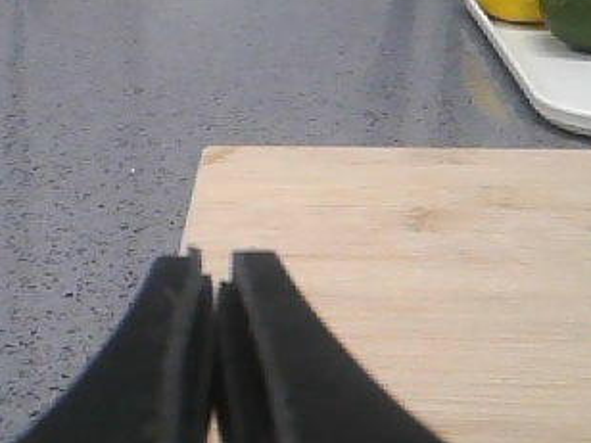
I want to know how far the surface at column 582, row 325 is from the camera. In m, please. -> About 0.278 m.
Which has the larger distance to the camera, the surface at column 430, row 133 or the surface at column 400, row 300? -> The surface at column 430, row 133 is further.
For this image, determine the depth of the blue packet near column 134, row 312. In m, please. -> I don't see a blue packet.
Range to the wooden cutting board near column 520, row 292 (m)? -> 0.291 m or so.
